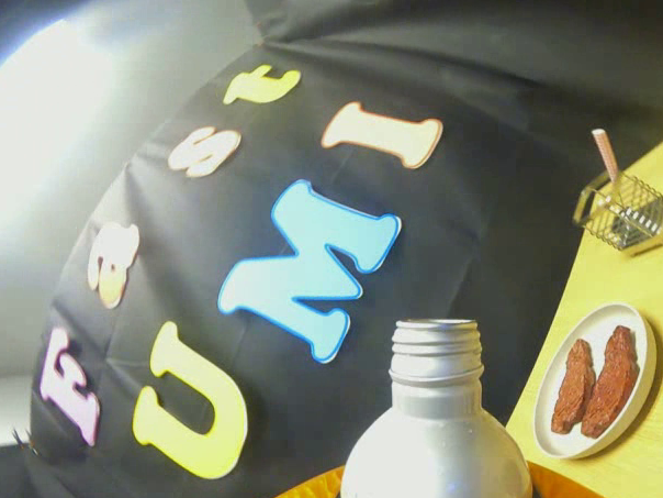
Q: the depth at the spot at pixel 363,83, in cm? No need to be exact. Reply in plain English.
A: Looking through the camera, the spot at pixel 363,83 is about 90 centimeters away.
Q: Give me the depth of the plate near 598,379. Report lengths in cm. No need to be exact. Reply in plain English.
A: The camera is separated from the plate near 598,379 by 23 centimeters.
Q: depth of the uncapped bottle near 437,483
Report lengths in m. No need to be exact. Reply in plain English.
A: The range from the camera to the uncapped bottle near 437,483 is 0.07 meters.
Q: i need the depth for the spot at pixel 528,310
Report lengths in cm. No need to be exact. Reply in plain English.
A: Along the camera's viewing axis, the spot at pixel 528,310 is 55 centimeters out.
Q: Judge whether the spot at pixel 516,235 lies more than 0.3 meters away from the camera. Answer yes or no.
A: yes
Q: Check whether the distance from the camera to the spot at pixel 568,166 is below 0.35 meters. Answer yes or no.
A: no
